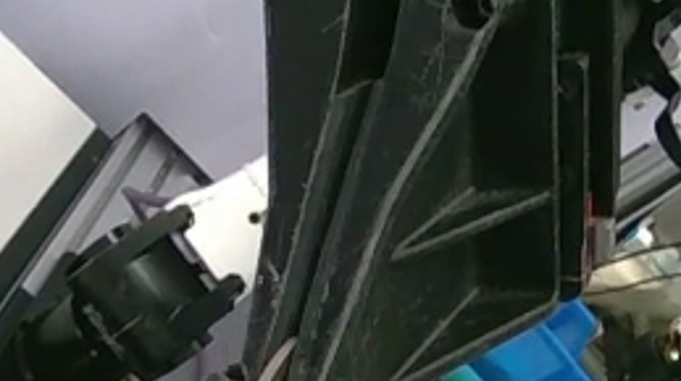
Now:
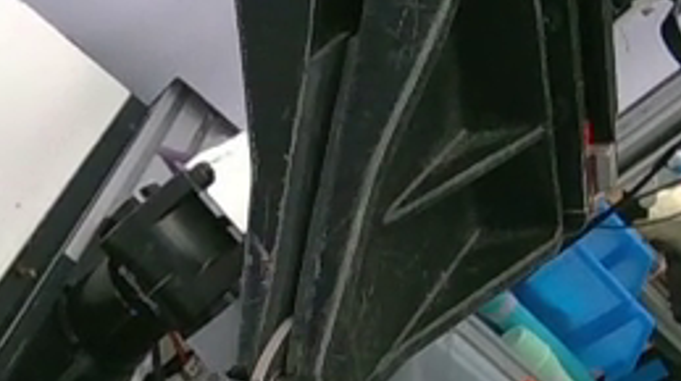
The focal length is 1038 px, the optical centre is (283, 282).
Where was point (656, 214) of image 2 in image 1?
[602, 283]
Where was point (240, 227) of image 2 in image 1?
[214, 275]
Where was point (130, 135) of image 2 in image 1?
[92, 169]
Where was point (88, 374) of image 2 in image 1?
out of view
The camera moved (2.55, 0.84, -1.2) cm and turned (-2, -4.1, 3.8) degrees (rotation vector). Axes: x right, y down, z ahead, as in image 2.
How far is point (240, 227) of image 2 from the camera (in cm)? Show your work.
Same point in image 1: (214, 275)
Lens distortion: small
Without the rotation = (214, 275) rotated by (2, 4.1, -3.8) degrees = (287, 241)
Parallax in x = 287 − 240 = 47 px
Pixels from centre = 287 − 283 = 4 px
Depth = (focal length × move right − pixels from centre × move ahead) ÷ parallax = (1038 × 2.55 − 4 × (-1.2)) ÷ 47 = (2646.9 − (-4.8)) ÷ 47 = 2651.7 ÷ 47 = 56.4 cm
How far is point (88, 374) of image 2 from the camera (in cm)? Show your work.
Same point in image 1: out of view, so can't triangulate
Depth by eye ≈ 63.8 cm
